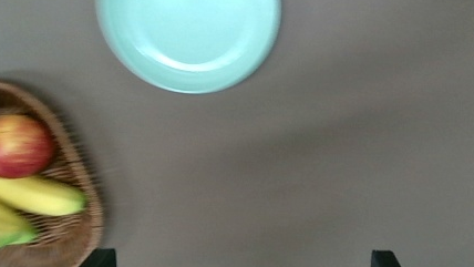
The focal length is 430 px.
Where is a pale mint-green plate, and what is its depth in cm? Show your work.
Location: (188, 6)
Edges: (98, 2), (279, 2)
Size in the image = 279 − 98 = 181 px
Real size ≈ 20.3 cm
Distance from the camera = focal length × real size ÷ size in the image = 430 × 20.3 ÷ 181 = 48.2 cm
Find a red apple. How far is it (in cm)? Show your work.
Location: (14, 144)
Edges: (15, 114), (15, 177)
Size in the image = 177 − 114 = 63 px
Real size ≈ 7.3 cm
Distance from the camera = focal length × real size ÷ size in the image = 430 × 7.3 ÷ 63 = 49.8 cm
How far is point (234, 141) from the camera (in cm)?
54.1
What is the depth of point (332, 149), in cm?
54.2
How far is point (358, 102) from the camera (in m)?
0.53
